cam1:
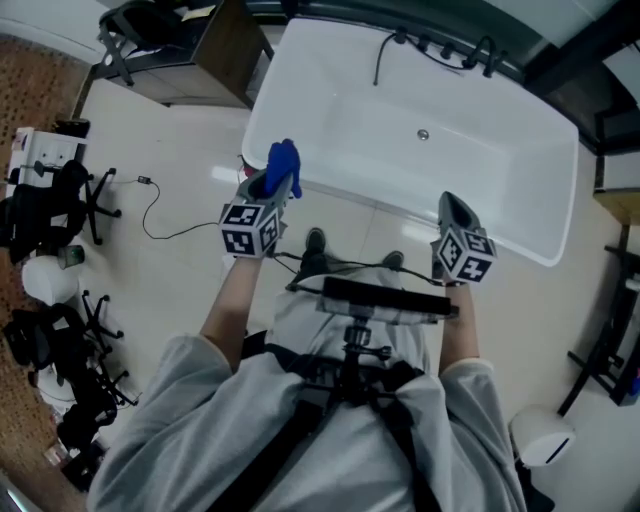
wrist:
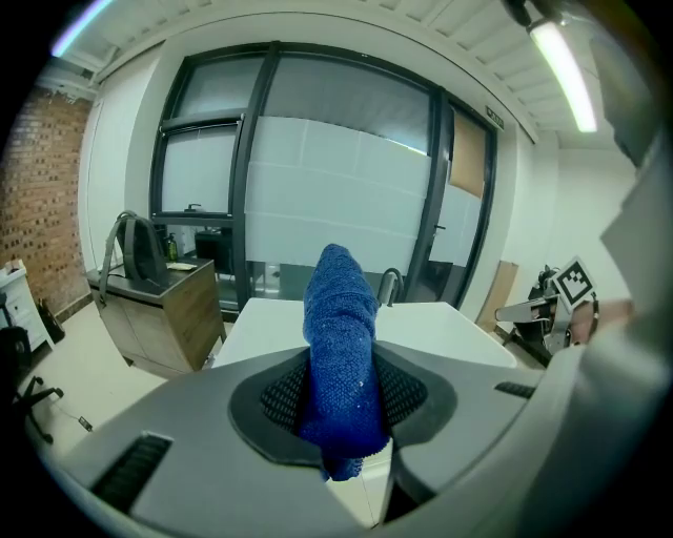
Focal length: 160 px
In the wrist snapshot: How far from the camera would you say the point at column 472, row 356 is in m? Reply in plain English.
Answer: The point at column 472, row 356 sits about 0.641 meters away.
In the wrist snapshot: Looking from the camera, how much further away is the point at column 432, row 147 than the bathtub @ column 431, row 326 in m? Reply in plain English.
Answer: 0.285 meters more distance.
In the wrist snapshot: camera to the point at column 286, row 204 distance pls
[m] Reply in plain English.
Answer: Estimated at 1.131 meters.
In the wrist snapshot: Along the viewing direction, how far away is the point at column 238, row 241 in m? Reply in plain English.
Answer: I'd say 1.110 meters.
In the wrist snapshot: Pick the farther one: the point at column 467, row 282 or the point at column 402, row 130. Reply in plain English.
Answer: Farther: the point at column 467, row 282
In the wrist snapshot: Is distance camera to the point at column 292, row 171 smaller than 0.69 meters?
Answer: no
